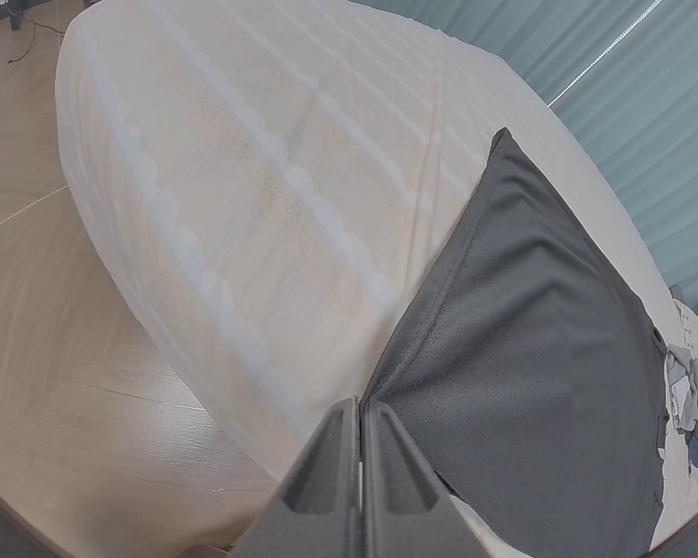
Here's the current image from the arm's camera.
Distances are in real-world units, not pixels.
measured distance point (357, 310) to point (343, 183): 3.3 inches
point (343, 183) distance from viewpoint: 6.9 inches
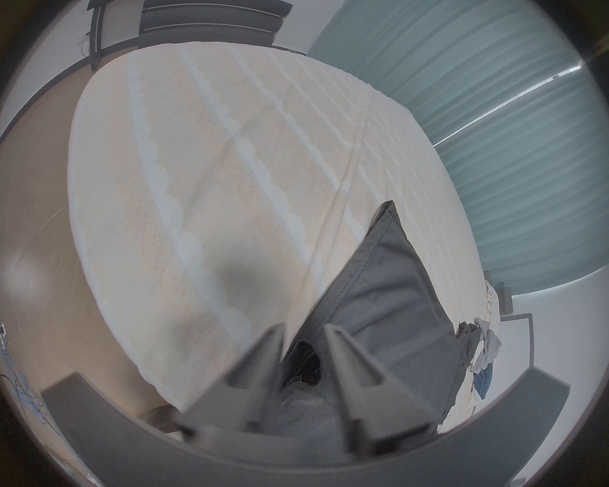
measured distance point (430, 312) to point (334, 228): 7.9 inches
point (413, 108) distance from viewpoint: 37.2 inches
